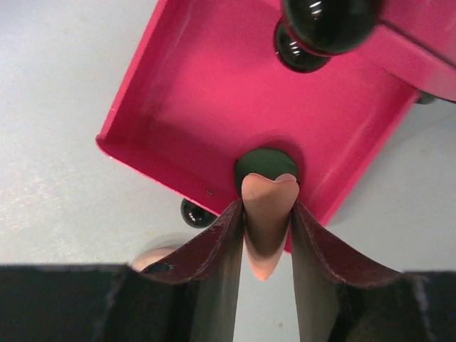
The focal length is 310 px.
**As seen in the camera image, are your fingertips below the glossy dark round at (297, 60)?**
Yes.

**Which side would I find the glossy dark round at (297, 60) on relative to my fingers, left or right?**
Looks like right.

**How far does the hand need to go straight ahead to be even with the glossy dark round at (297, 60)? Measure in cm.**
Roughly 4.9 cm ahead of the tips.

